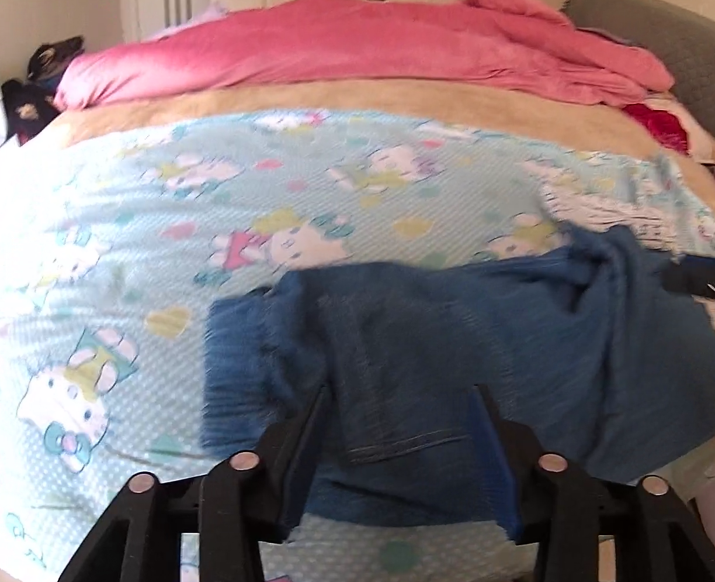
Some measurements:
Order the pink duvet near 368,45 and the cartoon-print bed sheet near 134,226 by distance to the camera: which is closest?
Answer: The cartoon-print bed sheet.
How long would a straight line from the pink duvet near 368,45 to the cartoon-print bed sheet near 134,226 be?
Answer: 613 mm.
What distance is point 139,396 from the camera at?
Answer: 198 mm.
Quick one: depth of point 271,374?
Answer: 169 mm.
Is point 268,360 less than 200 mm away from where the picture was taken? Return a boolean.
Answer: True
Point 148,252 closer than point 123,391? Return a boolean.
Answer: False
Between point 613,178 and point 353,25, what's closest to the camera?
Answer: Point 613,178.
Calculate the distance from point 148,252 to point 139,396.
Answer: 148 mm.
